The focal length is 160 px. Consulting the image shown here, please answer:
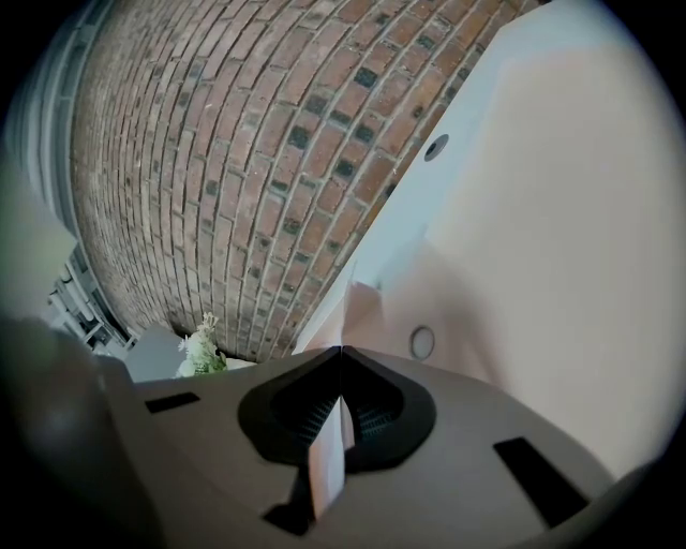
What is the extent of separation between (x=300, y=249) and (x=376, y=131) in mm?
334

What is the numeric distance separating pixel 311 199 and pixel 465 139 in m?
0.316

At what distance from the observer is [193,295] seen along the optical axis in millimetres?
525

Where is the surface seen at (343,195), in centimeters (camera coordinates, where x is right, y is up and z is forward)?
(0.0, 16.9, 35.1)

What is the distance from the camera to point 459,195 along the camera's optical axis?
144mm

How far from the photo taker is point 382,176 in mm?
327

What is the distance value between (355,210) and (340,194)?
2.03 inches

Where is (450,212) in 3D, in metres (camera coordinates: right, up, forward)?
(0.114, 0.060, 0.149)

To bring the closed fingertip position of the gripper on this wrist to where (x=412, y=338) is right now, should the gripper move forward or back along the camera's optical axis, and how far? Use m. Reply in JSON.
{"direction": "forward", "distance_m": 0.027}

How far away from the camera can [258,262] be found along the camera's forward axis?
1.458 ft

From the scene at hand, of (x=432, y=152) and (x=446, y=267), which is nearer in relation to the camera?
(x=446, y=267)

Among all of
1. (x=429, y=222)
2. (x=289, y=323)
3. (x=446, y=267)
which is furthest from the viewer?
(x=289, y=323)

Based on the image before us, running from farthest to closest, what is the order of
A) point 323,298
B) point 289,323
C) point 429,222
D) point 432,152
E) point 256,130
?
point 289,323, point 323,298, point 256,130, point 432,152, point 429,222

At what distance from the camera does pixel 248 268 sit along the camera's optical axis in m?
0.456

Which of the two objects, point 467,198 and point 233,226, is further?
point 233,226

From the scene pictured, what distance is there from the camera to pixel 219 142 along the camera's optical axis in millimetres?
263

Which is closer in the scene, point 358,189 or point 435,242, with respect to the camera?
point 435,242

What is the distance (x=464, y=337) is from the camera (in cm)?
9.0

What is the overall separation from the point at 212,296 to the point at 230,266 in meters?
0.205

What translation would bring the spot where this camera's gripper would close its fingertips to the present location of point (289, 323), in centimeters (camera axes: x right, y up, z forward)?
(-20.1, -15.6, 48.7)

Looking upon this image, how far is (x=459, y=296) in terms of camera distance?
107 millimetres

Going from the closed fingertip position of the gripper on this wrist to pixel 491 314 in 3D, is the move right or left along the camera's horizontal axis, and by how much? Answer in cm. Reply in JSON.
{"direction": "right", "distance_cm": 10.0}

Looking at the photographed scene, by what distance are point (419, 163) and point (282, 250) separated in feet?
1.261

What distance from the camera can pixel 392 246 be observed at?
0.244 m

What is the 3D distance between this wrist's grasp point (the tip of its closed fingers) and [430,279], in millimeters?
107

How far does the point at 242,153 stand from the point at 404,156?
0.365 metres

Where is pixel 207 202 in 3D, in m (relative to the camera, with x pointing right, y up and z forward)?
(-0.365, 0.181, 0.340)
